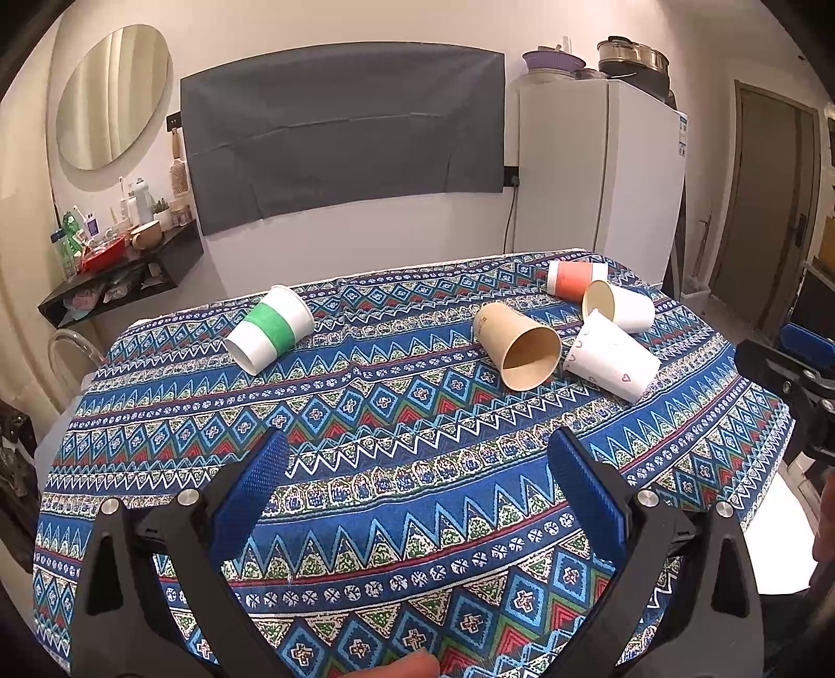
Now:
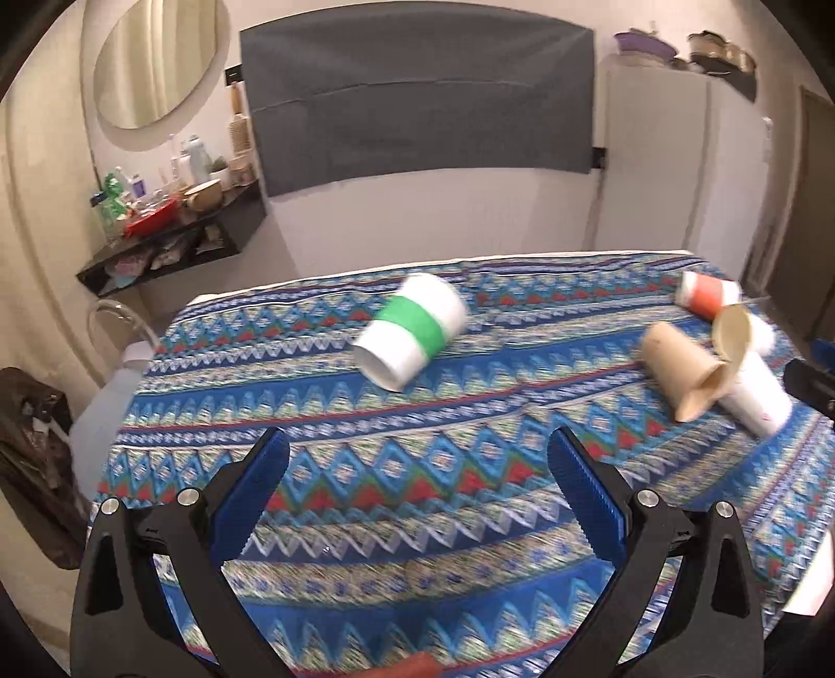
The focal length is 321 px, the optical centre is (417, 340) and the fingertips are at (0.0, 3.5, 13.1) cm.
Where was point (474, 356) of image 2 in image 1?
[324, 348]
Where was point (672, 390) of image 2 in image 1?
[497, 362]
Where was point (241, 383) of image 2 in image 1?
[158, 379]
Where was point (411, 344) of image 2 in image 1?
[262, 338]
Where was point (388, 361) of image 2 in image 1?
[245, 351]
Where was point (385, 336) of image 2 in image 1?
[245, 333]
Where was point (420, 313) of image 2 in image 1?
[271, 314]
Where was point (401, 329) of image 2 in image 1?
[255, 327]
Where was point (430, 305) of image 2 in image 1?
[280, 308]
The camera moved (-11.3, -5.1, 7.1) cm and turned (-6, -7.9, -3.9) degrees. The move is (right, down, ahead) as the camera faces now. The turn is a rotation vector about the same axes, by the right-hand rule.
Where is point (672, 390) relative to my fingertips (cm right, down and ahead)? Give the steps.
Match in image 1: (497, 362)
Lens distortion: too large to triangulate
Estimated depth ≈ 22.7 cm
Right of the camera ≈ 23.9 cm
Down from the camera ≈ 4.7 cm
Offset = (right, down, depth) - fingertips = (23.9, 4.7, 22.7) - (0.0, 3.5, 13.1) = (23.9, 1.2, 9.6) cm
Between the fingers? no
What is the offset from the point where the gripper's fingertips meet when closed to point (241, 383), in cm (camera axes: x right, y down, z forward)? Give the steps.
Match in image 1: (158, 379)
Lens distortion: large, but it has little effect on this depth
Without the rotation = (158, 379) rotated by (6, 7.9, 3.9) degrees = (224, 329)
Parallax in y = 329 - 383 = -54 px
Pixels from centre = 329 - 340 = -11 px
Depth = (focal length × move down - pixels from centre × move ahead) / parallax = (321 × (-5.1) - (-11) × 7.1) / (-54) = (-1637.1 - (-78.1)) / (-54) = -1559 / (-54) = 28.9 cm
Right of the camera ≈ -17.8 cm
Down from the camera ≈ 4.3 cm
Offset = (right, down, depth) - fingertips = (-17.8, 4.3, 28.9) - (0.0, 3.5, 13.1) = (-17.8, 0.8, 15.8) cm
Between the fingers? no
